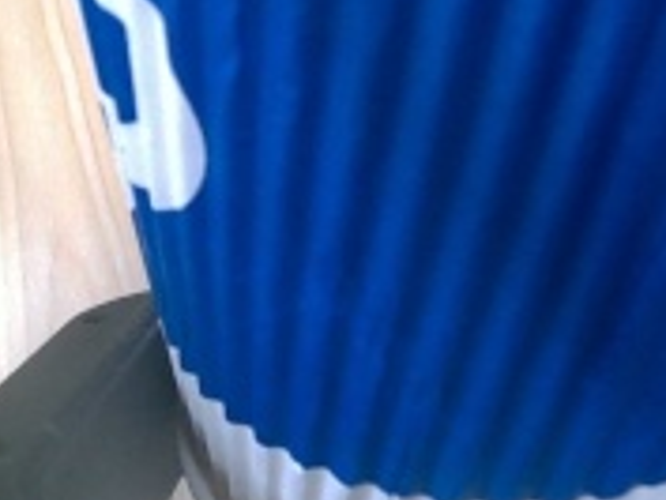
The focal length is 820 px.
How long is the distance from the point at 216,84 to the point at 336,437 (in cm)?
2.8

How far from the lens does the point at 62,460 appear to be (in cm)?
6.7

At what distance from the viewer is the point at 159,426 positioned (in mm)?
82

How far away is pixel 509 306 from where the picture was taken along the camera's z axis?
53 mm

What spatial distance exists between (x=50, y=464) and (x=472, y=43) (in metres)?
0.05

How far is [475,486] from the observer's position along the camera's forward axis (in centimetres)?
6.1

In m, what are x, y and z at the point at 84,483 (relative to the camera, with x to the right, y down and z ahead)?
(-0.021, 0.020, 0.070)

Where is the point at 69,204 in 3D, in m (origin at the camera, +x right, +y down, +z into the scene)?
(-0.073, -0.012, 0.238)

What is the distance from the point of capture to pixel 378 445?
62 mm

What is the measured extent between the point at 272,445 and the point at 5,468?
2.0 centimetres

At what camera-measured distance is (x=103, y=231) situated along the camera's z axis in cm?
23.3

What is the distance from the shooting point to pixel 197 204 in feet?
0.19

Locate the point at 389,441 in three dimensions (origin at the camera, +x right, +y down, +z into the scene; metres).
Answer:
(0.004, 0.015, 0.061)

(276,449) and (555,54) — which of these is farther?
(276,449)

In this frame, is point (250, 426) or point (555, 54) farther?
point (250, 426)

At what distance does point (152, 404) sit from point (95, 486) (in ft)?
0.04

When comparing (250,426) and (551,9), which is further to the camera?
(250,426)

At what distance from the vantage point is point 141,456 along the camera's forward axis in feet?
0.26

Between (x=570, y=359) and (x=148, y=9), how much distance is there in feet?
0.11

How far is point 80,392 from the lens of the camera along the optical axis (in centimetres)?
7.3

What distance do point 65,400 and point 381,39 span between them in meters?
0.04
